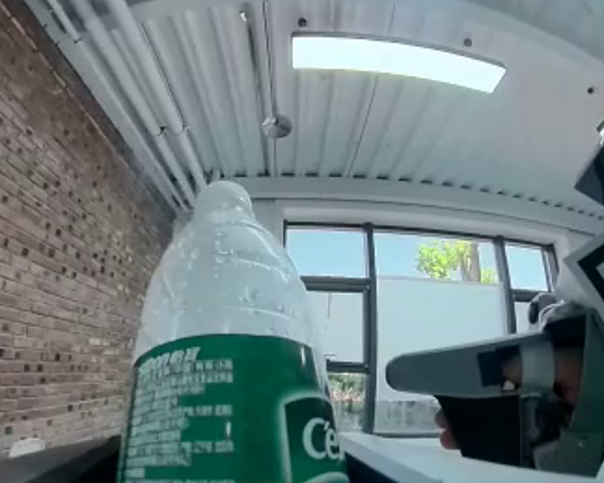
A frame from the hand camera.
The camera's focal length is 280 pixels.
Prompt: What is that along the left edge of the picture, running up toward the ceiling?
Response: It is a brick wall.

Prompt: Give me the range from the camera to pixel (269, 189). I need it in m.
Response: 2.88

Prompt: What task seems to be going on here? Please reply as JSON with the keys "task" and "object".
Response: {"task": "handling or approaching an object with a gripper", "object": "clear plastic bottle with a green label"}

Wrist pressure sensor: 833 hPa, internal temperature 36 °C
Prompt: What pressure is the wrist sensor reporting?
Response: The wrist sensor is reporting a pressure of 833 hPa.

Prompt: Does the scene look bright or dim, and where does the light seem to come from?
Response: It looks bright, with light coming from the windows and a glowing panel on the ceiling.

